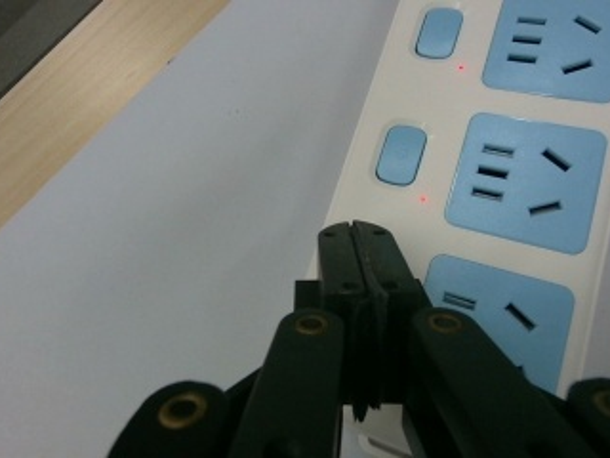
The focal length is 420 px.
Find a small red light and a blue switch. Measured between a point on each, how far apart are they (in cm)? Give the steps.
Small red light: at (424, 199), depth ≈ 11.3 cm
Blue switch: at (401, 153), depth ≈ 11.8 cm
Gap in the image plane ≈ 1.4 cm
Depth gap = 11.8 - 11.3 = 0.5 cm
Straight-line distance = √(gap in the image plane² + depth gap²) = √(1.4² + 0.5²) = 1.5 cm
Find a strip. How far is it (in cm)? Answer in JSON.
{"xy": [410, 86], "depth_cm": 12.3}
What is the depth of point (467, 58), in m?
0.12
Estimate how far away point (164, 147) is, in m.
0.18
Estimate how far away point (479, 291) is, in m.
0.10
